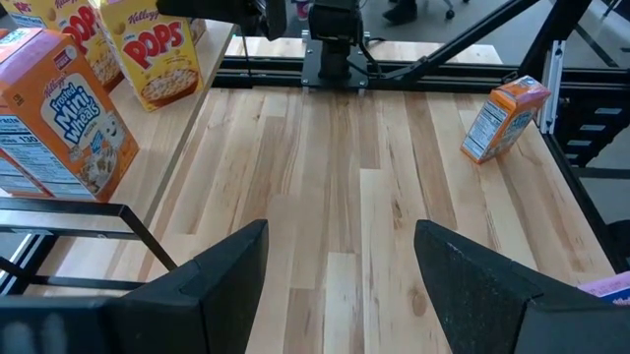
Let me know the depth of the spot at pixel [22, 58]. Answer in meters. 0.206 meters
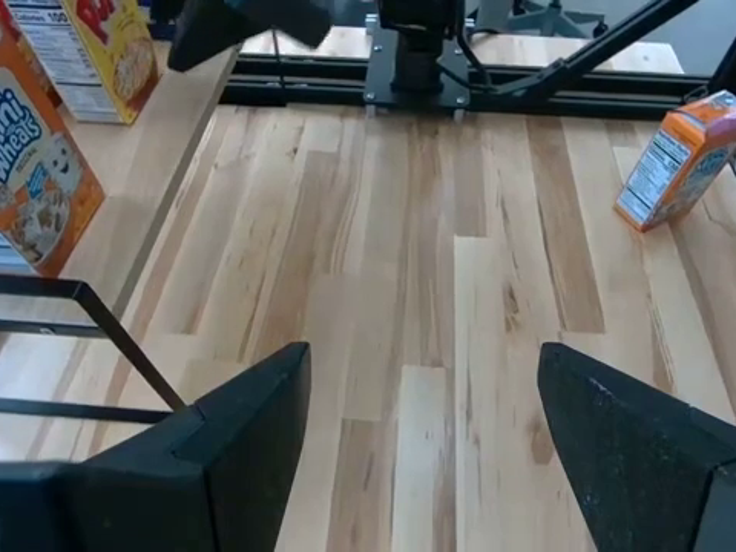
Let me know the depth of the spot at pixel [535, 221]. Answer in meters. 0.503 meters
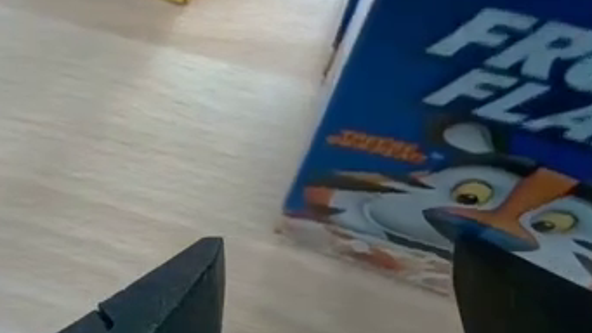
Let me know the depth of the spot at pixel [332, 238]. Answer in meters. 0.134 meters
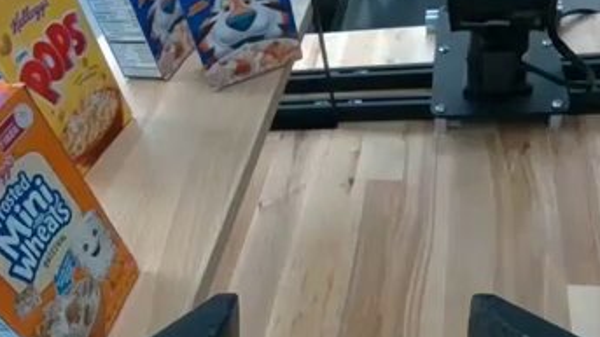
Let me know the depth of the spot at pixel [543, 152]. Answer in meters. 0.520 meters
